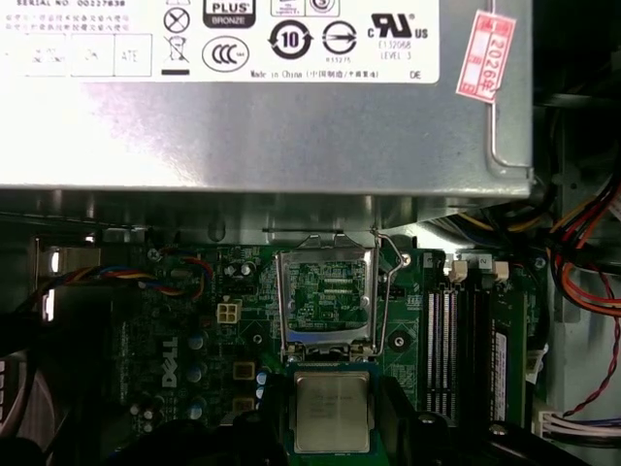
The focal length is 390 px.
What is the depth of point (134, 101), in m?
0.063
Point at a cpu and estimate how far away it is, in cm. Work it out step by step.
Pixel: (332, 411)
Opposite edges: (296, 412), (371, 412)
Size in the image = 371 - 296 = 75 px
Real size ≈ 3.0 cm
Depth = focal length · real size / size in the image = 390 · 3.0 / 75 = 15.6 cm
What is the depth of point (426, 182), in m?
0.064
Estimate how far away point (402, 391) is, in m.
0.133
